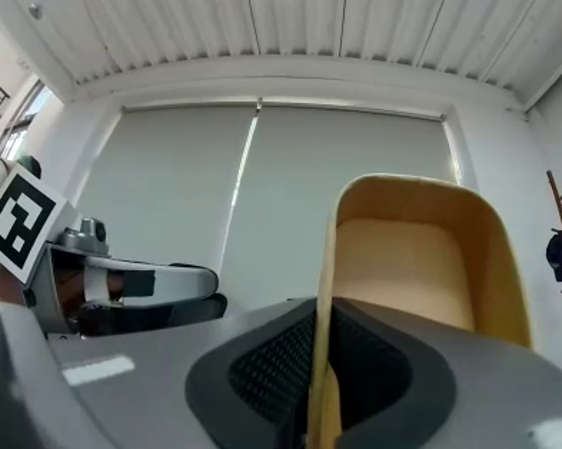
How far into the scene is point (200,193), counting from the camera? No need to be exact.
=> Somewhere near 172 cm.
How far is it from point (436,160) over to point (426,226)? No need to be exact.
=> They're about 182 cm apart.
From where this photo was taken, how far away is point (398,146)? No need to be exact.
=> I'd say 154 cm.
